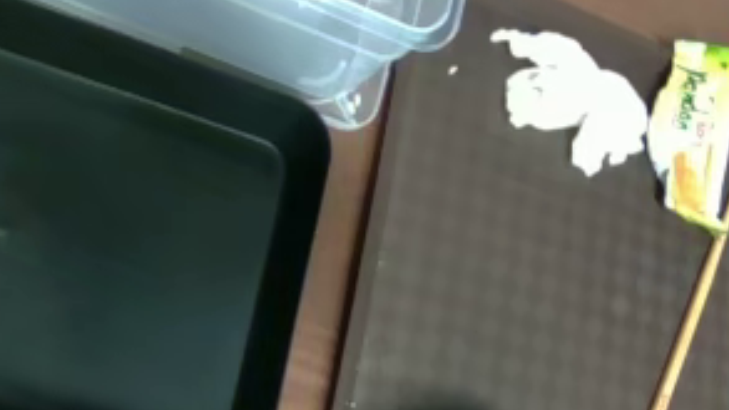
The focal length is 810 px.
Operator: What depth would a depth sensor at the camera report for the surface at (x=80, y=378)? Round it.
Robot: 36cm.
Operator: how far away is the surface at (x=658, y=207) from the camera in this shot
Round it.
Robot: 52cm.
Operator: Quick one: the surface at (x=416, y=242) or the surface at (x=51, y=234), which is farther out from the camera?
Robot: The surface at (x=416, y=242).
Operator: i need the depth for the surface at (x=252, y=219)
Round it.
Robot: 41cm.
Operator: So is the surface at (x=180, y=339) further from the camera than 30cm, would you say?
Robot: Yes.
Operator: How far does the surface at (x=197, y=289) lie from the point of view of this shot? Round it.
Robot: 39cm.
